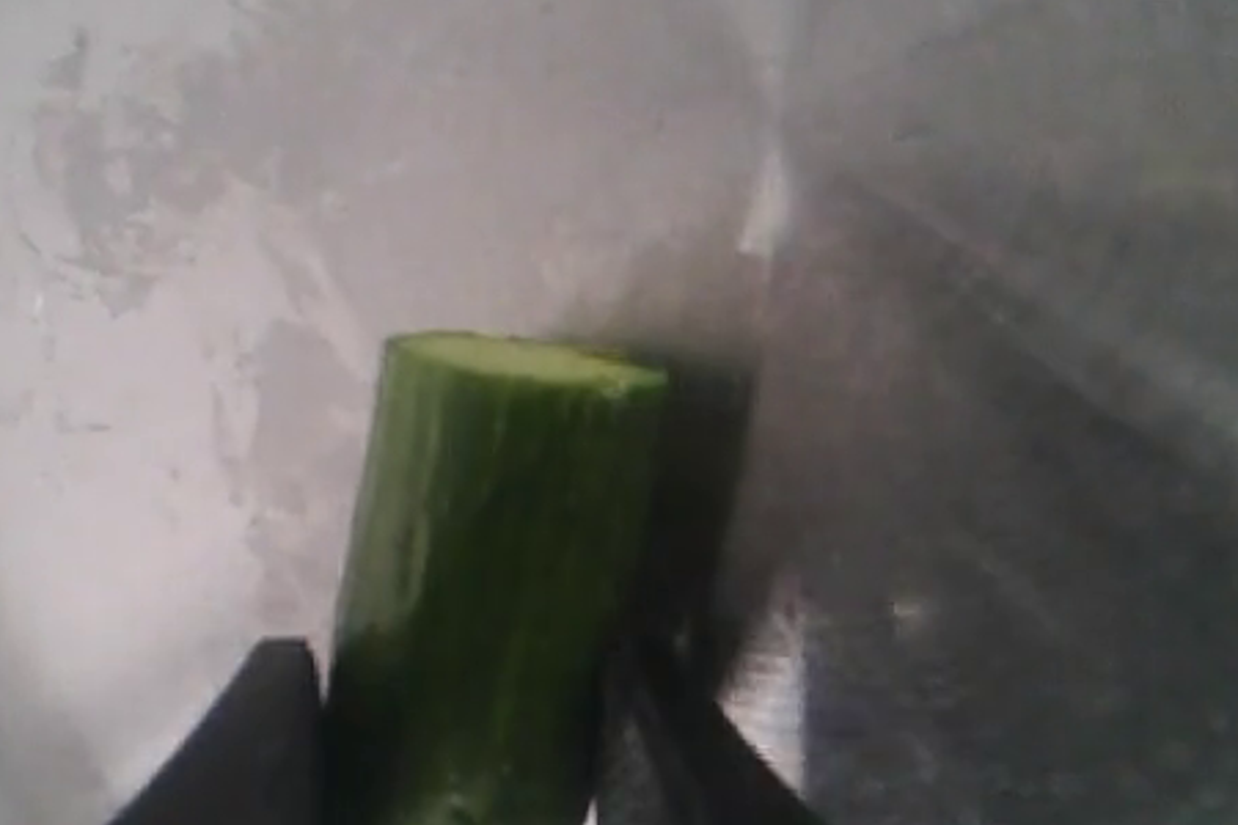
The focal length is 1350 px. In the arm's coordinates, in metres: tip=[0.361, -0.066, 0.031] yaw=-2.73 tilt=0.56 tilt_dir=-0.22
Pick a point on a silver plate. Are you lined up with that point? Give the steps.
Silver plate: at (67, 191)
Spot straight below the gripper: (463, 736)
Error right in the image ~ -0.055 m
Error up in the image ~ 0.051 m
Image right, in the arm's axes = (cos(yaw), sin(yaw)) = (cos(-2.73), sin(-2.73)) = (-0.916, -0.400)
Image up, in the arm's axes = (-sin(yaw), cos(yaw)) = (0.400, -0.916)
Move = error right * image right + error up * image up = -0.055 * (-0.916, -0.400) + 0.051 * (0.400, -0.916) = (0.071, -0.025) m
Goal = tip + move = (0.361, -0.066) + (0.071, -0.025) = (0.432, -0.091) m
Distance to move = sqrt(0.071**2 + (-0.025)**2) = 0.075 m
Lined up (within 0.02 m)? 0.075 >= 0.02, so no
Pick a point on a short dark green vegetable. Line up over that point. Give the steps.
Short dark green vegetable: at (491, 644)
Spot straight below the gripper: (463, 736)
Error right in the image ~ 0.007 m
Error up in the image ~ 0.011 m
Image right, in the arm's axes = (cos(yaw), sin(yaw)) = (cos(-2.73), sin(-2.73)) = (-0.916, -0.400)
Image up, in the arm's axes = (-sin(yaw), cos(yaw)) = (0.400, -0.916)
Move = error right * image right + error up * image up = 0.007 * (-0.916, -0.400) + 0.011 * (0.400, -0.916) = (-0.002, -0.013) m
Goal = tip + move = (0.361, -0.066) + (-0.002, -0.013) = (0.359, -0.079) m
Distance to move = sqrt((-0.002)**2 + (-0.013)**2) = 0.013 m
Already lined up (within 0.02 m)? 0.013 < 0.02, so yes
